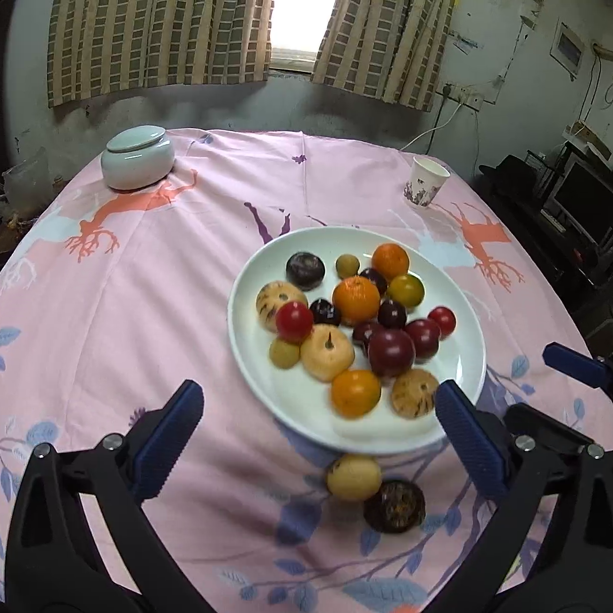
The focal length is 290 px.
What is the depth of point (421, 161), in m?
0.454
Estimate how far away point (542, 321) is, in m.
0.346
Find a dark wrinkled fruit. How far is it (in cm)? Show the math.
Pixel: (306, 271)
Edges: (288, 260), (321, 280)
Apparent size = sqrt((321 - 288)^2 + (280 - 260)^2) = 39 px
True size ≈ 4.0 cm
Distance from the camera = focal length * true size / apparent size = 290 * 4.0 / 39 = 29.7 cm
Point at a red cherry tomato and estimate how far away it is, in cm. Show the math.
Pixel: (293, 318)
Edges: (287, 341), (300, 302)
Apparent size = sqrt((300 - 287)^2 + (341 - 302)^2) = 41 px
True size ≈ 3.2 cm
Distance from the camera = focal length * true size / apparent size = 290 * 3.2 / 41 = 22.6 cm
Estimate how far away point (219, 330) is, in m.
0.259
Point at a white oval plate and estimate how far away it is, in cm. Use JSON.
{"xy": [298, 399], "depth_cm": 22.2}
